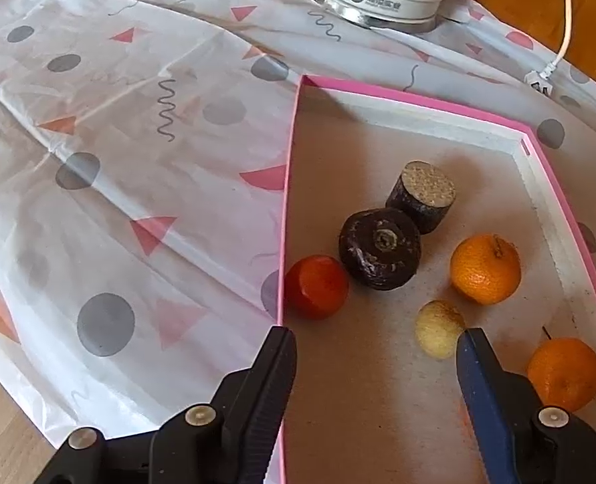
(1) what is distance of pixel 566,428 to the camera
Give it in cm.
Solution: Looks like 6.3 centimetres.
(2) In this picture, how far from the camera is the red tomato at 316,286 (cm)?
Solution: The camera is 17.6 centimetres from the red tomato at 316,286.
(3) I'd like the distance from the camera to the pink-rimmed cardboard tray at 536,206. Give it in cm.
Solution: About 26.2 centimetres.
